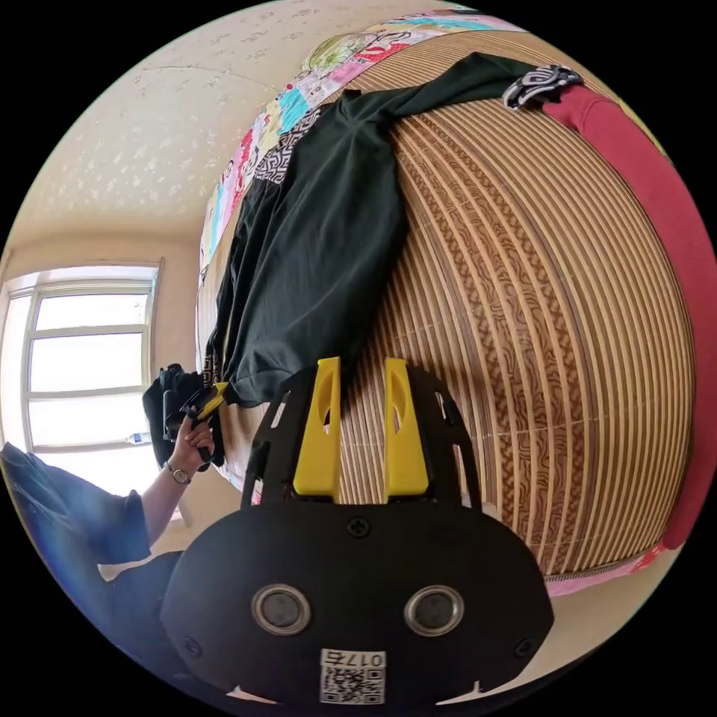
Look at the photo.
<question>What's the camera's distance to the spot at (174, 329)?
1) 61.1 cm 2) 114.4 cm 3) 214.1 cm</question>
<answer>2)</answer>
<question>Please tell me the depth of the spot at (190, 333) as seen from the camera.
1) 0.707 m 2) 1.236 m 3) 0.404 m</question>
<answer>2)</answer>
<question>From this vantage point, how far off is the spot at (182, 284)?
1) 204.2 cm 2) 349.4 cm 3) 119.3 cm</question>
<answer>3)</answer>
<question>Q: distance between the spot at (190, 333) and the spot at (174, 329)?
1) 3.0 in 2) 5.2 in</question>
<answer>2)</answer>
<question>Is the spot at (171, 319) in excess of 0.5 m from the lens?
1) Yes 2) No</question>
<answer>1)</answer>
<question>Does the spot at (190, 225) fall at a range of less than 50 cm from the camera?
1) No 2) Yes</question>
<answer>1)</answer>
